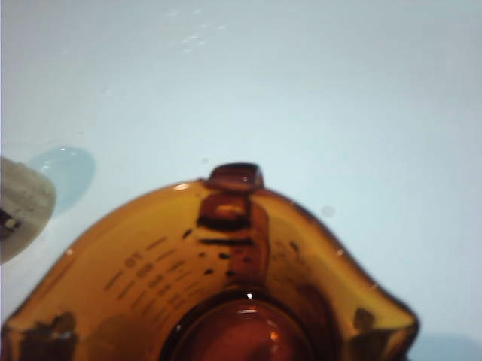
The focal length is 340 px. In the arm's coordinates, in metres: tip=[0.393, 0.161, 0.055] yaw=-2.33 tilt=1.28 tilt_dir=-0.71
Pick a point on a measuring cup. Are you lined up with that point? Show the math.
Measuring cup: at (171, 268)
Where the gripper would land if lowered vertically: (221, 325)
Offset right in the picture ≈ -0.006 m
Offset up in the picture ≈ 0.004 m
Picture right, in the arm's axes = (cos(yaw), sin(yaw)) = (cos(-2.33), sin(-2.33)) = (-0.688, -0.725)
Picture up, in the arm's axes = (-sin(yaw), cos(yaw)) = (0.725, -0.688)
Move = offset right · picture right + offset up · picture up = -0.006 · (-0.688, -0.725) + 0.004 · (0.725, -0.688) = (0.007, 0.002) m
Target = tip + move = (0.393, 0.161) + (0.007, 0.002) = (0.400, 0.163) m
Distance to move = √(0.007² + 0.002²) = 0.007 m
Lined up (within 0.02 m)? 0.007 < 0.02, so yes
